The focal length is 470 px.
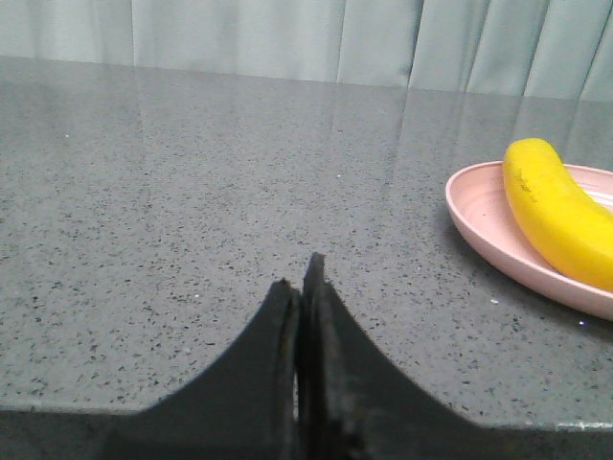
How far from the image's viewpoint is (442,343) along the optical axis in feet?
0.727

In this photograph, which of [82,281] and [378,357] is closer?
[378,357]

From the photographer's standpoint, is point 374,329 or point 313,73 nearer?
point 374,329

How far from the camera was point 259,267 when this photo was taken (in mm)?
267

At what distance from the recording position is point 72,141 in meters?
0.426

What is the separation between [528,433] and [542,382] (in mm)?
28

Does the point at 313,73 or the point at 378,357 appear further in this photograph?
the point at 313,73

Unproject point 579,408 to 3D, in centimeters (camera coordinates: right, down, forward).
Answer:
(11.1, 8.2, 19.3)

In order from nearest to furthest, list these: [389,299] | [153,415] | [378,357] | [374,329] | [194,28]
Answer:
1. [153,415]
2. [378,357]
3. [374,329]
4. [389,299]
5. [194,28]

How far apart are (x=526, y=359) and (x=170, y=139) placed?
14.01 inches

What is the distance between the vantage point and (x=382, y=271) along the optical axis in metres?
0.272

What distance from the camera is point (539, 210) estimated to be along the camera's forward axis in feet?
0.953

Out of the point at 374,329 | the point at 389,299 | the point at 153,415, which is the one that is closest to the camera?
the point at 153,415

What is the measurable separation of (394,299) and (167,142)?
285 mm

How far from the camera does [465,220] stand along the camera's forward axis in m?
0.281

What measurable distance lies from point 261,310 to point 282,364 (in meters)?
0.023

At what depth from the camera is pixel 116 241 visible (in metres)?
0.281

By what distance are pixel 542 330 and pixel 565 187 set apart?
4.29 inches

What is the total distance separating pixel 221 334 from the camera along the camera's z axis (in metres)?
0.216

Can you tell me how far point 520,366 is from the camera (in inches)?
8.36

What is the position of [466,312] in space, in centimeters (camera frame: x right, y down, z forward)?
(8.2, 5.4, 24.3)

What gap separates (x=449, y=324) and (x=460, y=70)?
0.612 metres

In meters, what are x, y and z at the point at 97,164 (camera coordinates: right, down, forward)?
(-0.170, -0.036, 0.383)
